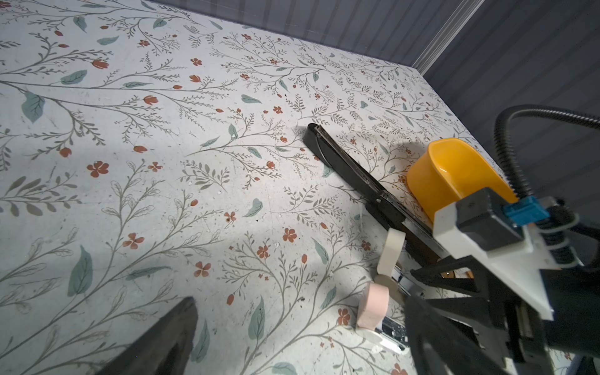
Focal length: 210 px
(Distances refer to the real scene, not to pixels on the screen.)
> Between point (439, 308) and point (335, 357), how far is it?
Around 10.8 cm.
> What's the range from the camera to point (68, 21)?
Around 27.6 cm.
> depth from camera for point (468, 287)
Around 23.0 cm.
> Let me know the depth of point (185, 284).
Around 18.2 cm.
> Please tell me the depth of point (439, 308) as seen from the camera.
Around 20.0 cm.
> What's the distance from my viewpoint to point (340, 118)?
Around 40.1 cm.
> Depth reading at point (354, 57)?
Around 57.9 cm.
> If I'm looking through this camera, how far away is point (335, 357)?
Around 19.6 cm.
